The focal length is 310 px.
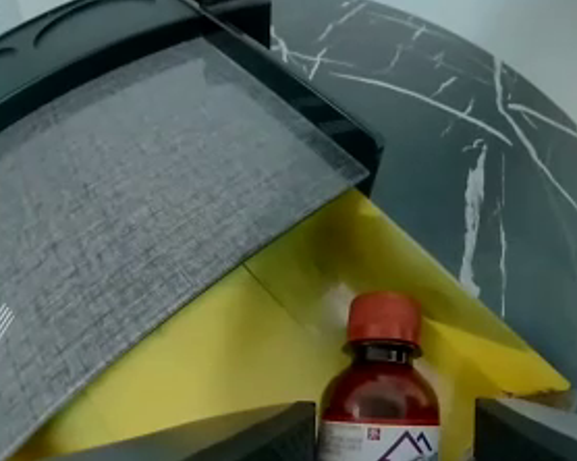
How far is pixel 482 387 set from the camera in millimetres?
123

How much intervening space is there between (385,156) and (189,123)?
0.13m

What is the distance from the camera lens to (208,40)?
7.01 inches

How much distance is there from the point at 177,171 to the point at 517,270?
0.19 metres

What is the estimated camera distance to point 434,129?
0.762ft

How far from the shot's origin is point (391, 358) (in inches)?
4.24

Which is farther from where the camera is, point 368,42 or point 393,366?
point 368,42

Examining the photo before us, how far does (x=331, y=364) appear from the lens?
0.460 feet

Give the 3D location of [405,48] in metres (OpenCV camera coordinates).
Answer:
(0.119, -0.210, 0.311)

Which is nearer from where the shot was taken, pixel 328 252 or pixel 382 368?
pixel 382 368

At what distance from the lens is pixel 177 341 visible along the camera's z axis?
15.0 centimetres

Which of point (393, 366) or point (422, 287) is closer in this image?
point (393, 366)

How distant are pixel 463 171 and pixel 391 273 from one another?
12.3cm

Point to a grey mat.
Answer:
(92,210)

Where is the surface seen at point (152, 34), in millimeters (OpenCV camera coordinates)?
(-83, -108, 169)

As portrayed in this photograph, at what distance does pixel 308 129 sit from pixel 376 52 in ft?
0.77

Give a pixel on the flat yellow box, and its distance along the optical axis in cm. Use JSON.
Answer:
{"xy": [438, 320], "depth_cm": 13.5}

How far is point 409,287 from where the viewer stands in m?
0.14

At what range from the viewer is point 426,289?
0.13 metres
